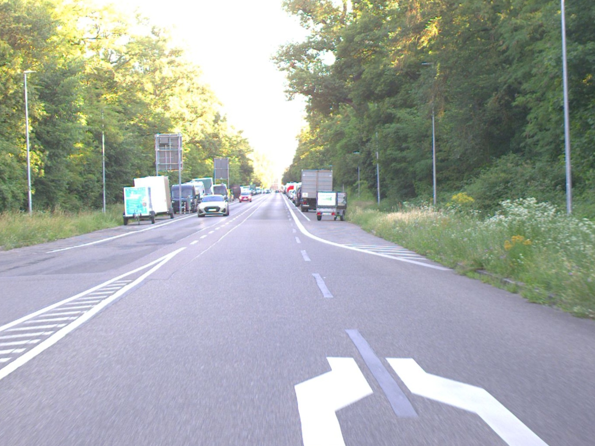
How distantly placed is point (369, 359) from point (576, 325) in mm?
4934

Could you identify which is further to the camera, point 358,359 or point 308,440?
point 358,359

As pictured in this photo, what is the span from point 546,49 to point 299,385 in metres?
52.1

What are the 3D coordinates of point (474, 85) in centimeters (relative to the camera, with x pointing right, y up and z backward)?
(901, 691, -7641)

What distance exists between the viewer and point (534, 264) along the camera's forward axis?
82.9 feet

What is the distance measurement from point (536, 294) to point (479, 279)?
5.10 m

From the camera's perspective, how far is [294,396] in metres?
11.7

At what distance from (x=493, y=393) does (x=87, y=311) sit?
9333mm

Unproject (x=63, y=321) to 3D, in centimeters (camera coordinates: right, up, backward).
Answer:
(-292, -122, -1878)

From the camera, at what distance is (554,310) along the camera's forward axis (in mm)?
21108

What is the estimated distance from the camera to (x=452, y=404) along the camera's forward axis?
37.6ft

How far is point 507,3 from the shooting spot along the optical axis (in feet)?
235

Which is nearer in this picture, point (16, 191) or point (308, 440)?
point (308, 440)

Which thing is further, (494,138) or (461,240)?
(494,138)

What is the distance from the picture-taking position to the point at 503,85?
75.8m

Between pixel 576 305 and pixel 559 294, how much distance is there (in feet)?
13.1

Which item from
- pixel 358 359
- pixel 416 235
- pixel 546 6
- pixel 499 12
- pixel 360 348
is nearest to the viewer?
pixel 358 359

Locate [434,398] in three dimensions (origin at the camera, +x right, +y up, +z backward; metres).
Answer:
(1.06, -1.36, -11.72)

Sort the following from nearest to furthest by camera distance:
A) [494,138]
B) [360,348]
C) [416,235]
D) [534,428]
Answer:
1. [534,428]
2. [360,348]
3. [416,235]
4. [494,138]

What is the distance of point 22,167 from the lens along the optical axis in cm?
7380

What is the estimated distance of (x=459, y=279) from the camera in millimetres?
28846

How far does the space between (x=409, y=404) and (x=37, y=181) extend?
64718 millimetres

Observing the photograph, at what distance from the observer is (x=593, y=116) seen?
50.2 metres
